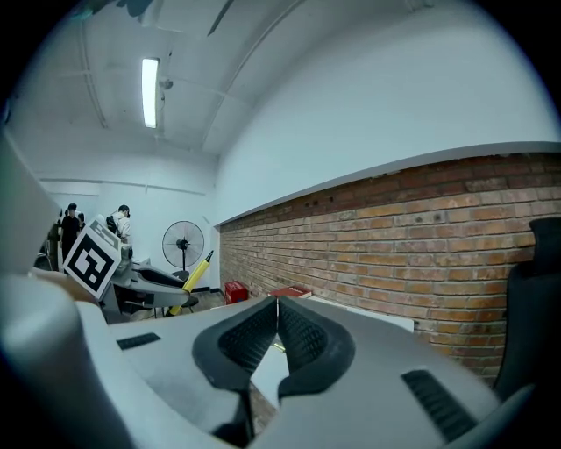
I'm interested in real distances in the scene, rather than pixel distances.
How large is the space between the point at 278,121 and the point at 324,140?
2.139ft

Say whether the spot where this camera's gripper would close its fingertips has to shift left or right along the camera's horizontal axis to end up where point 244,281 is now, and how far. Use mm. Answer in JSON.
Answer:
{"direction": "left", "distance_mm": 459}

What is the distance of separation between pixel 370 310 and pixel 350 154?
30.13 inches

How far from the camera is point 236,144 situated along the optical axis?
1853mm

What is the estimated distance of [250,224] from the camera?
1.528m

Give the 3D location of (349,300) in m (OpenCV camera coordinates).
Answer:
(0.367, 0.399, 0.617)

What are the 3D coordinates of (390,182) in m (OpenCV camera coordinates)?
(0.522, -0.209, 0.512)

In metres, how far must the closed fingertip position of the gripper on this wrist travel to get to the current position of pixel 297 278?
0.876

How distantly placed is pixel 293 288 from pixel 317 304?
85.7 centimetres

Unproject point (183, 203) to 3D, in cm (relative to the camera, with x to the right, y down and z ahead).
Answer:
(-190.7, -46.0, 222.6)

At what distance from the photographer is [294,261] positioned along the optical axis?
954 millimetres

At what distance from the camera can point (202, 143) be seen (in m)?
2.267

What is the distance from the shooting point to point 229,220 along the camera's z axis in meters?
1.825

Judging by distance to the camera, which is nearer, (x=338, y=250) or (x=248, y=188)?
(x=338, y=250)

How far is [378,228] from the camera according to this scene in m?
0.553

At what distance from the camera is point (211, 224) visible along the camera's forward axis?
8.154ft

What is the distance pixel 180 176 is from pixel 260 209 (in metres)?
2.261

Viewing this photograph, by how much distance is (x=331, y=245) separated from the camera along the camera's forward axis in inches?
29.15

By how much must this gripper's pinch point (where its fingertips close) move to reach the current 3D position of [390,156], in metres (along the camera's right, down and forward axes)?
(0.445, -0.334, 0.299)

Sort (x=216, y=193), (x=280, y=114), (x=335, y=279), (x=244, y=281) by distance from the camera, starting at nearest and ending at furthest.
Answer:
1. (x=335, y=279)
2. (x=280, y=114)
3. (x=244, y=281)
4. (x=216, y=193)

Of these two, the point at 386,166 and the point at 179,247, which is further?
the point at 179,247

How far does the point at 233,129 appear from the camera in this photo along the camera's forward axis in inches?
78.47

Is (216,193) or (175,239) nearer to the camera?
(175,239)

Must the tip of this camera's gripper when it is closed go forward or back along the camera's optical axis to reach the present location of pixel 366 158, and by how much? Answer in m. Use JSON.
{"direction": "forward", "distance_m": 0.376}

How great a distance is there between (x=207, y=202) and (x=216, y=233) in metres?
0.682

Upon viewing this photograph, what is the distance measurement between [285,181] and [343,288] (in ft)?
2.511

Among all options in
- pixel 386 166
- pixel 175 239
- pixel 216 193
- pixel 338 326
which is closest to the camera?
pixel 338 326
